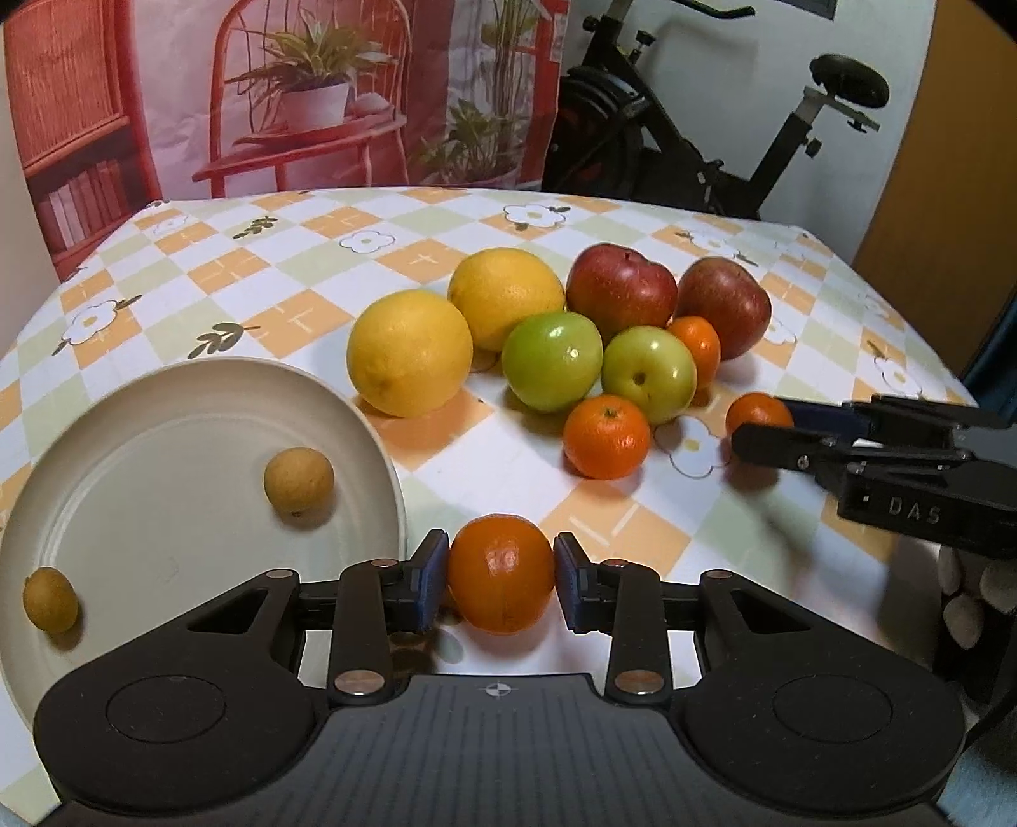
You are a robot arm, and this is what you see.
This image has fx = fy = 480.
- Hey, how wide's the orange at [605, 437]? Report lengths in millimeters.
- ~38 mm.
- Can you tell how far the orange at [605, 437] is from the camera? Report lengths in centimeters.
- ~19.3 cm.
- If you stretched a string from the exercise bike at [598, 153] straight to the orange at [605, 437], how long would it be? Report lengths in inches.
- ~51.4 in.
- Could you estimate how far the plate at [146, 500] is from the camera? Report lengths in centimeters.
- ~17.0 cm.
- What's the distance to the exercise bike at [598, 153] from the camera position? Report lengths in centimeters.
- ~119.2 cm.
